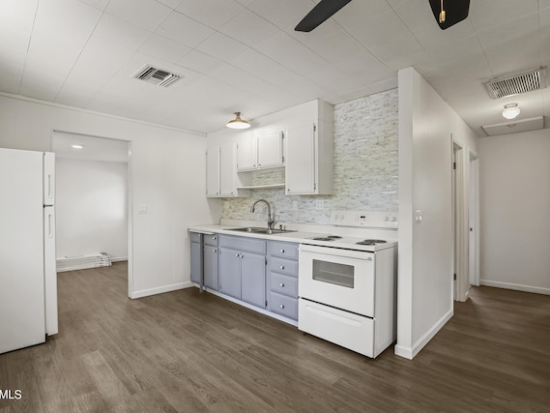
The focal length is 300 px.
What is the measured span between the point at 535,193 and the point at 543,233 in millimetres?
592

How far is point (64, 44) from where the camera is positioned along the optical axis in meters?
2.12

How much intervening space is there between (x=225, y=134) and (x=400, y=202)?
2879mm

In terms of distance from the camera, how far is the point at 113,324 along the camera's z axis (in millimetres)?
3154

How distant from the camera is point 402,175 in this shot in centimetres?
259

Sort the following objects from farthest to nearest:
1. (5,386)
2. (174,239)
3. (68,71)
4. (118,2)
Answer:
(174,239) → (68,71) → (5,386) → (118,2)

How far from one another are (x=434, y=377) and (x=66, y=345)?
3.13 m

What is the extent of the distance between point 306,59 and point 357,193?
5.03 ft

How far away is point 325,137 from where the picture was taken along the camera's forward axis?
343 cm

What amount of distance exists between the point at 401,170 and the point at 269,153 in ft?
5.73

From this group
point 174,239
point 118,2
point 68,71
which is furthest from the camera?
point 174,239

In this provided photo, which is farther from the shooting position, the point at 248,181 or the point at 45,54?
the point at 248,181

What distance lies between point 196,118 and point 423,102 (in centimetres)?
273

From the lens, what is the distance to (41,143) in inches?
127

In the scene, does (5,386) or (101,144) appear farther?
(101,144)

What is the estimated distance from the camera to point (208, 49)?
7.42ft

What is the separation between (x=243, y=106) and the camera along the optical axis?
11.7 ft

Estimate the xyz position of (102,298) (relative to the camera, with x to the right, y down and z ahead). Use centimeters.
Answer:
(-238, 127, 404)

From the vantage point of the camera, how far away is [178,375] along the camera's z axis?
87.8 inches

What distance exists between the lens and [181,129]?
14.9 feet

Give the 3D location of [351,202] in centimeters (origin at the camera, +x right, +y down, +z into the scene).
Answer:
(85, -4, 339)

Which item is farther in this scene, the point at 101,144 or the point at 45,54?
the point at 101,144

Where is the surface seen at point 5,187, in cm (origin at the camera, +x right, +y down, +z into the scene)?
(-236, -17, 252)
